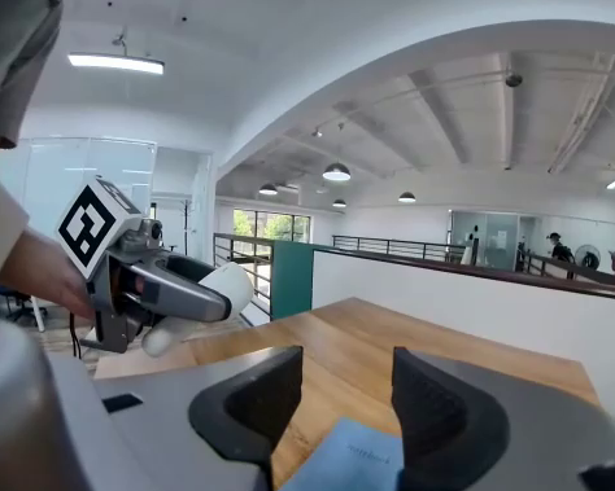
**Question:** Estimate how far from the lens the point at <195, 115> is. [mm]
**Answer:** Close to 2942 mm.

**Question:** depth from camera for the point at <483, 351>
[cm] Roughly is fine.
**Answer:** I'd say 41 cm.

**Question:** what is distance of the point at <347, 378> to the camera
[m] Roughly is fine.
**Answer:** Approximately 0.40 m.

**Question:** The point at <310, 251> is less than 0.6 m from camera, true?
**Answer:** No.

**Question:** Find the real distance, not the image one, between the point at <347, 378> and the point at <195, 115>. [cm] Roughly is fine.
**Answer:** I'd say 415 cm.

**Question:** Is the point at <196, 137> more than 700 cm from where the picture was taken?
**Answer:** No.

